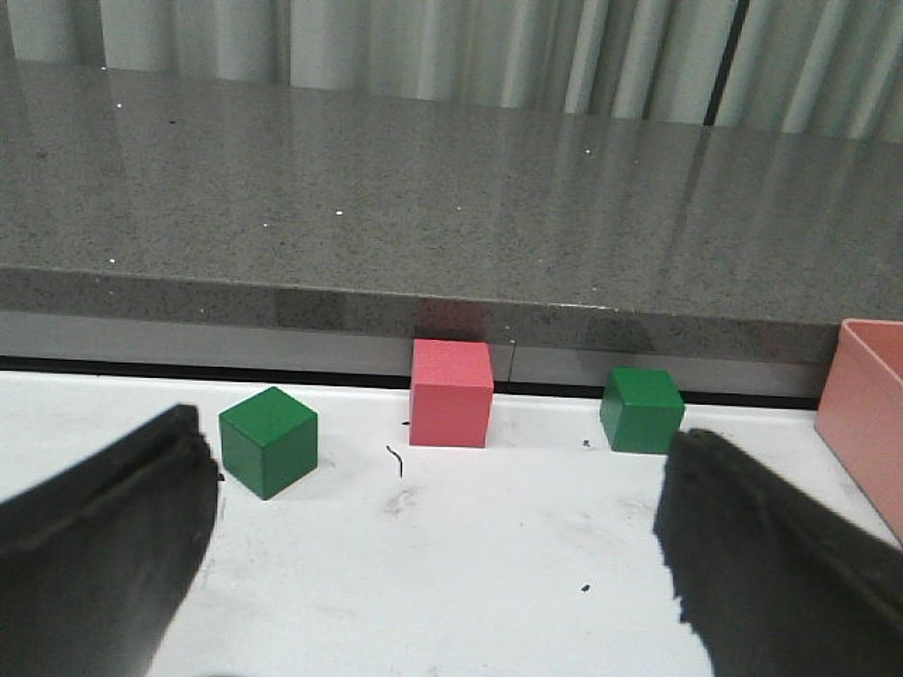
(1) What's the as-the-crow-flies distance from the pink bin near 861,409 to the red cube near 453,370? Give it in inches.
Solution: ~12.3 in
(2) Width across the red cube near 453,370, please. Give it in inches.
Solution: ~2.3 in
